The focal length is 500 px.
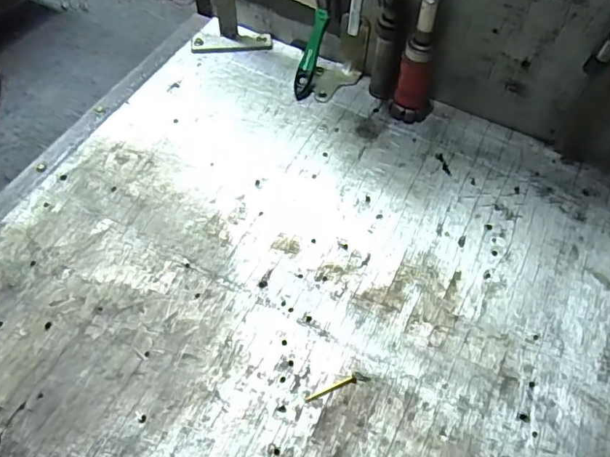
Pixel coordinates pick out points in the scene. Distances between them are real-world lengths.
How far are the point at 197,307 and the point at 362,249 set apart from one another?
17.5 centimetres

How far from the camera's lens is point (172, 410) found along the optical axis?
0.430 m

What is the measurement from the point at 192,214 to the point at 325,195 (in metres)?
0.145

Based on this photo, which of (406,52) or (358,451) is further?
(406,52)

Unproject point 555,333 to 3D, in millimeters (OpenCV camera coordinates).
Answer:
(240, 100, 478)

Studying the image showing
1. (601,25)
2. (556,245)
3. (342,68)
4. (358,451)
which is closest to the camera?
(358,451)

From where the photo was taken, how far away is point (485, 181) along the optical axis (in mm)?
571

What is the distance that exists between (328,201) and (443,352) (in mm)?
197

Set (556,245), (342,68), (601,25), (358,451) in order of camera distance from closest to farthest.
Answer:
(358,451), (601,25), (556,245), (342,68)

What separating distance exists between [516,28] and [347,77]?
0.212 meters

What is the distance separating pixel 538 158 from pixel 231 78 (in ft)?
1.286

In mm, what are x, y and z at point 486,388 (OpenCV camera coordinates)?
(163, 144, 449)

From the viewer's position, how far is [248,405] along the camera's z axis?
43.4 centimetres

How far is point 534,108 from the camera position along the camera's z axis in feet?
1.896

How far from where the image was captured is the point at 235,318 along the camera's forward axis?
18.81 inches

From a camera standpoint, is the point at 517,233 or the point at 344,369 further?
the point at 517,233

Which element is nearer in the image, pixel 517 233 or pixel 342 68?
pixel 517 233

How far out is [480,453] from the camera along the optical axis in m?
0.420

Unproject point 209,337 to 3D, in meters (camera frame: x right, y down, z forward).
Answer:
(-0.089, 0.101, 0.466)

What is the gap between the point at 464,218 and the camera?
545 mm

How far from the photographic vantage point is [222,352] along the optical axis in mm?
459

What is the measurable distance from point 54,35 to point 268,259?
1.644ft

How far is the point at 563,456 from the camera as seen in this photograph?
421 mm
